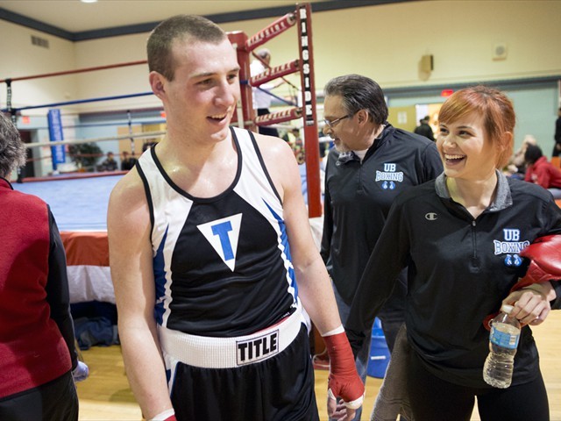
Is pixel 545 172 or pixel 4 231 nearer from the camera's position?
pixel 4 231

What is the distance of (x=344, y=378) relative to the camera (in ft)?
4.00

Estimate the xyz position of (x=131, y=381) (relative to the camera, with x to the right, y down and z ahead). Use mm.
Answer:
(-336, 385, 1019)

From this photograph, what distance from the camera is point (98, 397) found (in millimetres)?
2535

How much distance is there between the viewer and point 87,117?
1226 cm

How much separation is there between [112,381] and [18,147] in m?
1.83

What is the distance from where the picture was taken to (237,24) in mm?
11195

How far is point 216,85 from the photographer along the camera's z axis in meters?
0.98

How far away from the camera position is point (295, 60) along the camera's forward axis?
2584mm

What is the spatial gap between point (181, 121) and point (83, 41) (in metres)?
13.1

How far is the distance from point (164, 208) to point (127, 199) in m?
0.08

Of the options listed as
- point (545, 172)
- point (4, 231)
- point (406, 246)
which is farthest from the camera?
point (545, 172)

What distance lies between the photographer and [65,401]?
51.7 inches

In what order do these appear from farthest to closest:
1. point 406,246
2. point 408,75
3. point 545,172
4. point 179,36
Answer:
point 408,75, point 545,172, point 406,246, point 179,36

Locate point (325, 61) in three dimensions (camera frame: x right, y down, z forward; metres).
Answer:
(1.08, -3.55, 10.75)

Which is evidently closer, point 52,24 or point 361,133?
point 361,133

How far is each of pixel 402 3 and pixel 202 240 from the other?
10695mm

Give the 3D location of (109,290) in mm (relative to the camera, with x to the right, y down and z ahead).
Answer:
(-1127, 527, 2963)

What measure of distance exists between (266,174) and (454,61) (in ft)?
34.1

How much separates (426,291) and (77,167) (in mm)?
10882

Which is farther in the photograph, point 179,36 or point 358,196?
point 358,196

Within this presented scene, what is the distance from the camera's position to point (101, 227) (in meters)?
2.98

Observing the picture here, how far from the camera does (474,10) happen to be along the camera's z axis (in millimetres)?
9883
